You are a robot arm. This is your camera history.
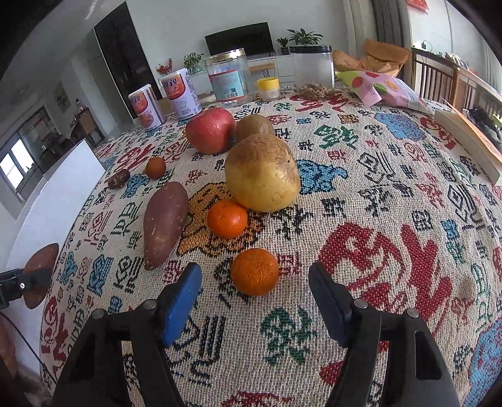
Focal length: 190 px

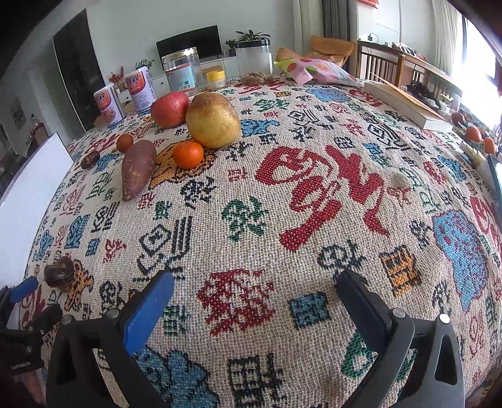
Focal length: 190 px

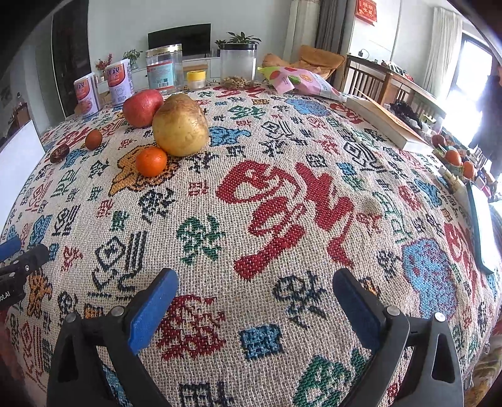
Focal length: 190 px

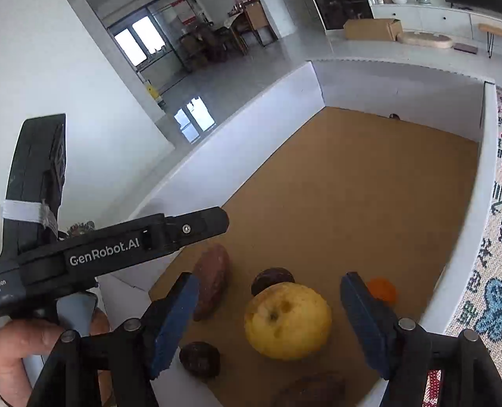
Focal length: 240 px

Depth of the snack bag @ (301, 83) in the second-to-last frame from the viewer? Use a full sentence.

The snack bag @ (301, 83) in the second-to-last frame has a depth from the camera of 34.5 cm.

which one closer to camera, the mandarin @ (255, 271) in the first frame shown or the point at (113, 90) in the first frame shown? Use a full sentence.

For the mandarin @ (255, 271) in the first frame shown versus the point at (113, 90) in the first frame shown, closer to the camera is the mandarin @ (255, 271) in the first frame shown.

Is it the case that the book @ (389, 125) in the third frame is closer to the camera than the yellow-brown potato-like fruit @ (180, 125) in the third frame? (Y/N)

N

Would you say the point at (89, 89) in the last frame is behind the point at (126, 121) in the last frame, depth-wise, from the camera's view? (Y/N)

N

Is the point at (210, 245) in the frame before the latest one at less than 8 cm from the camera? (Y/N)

N

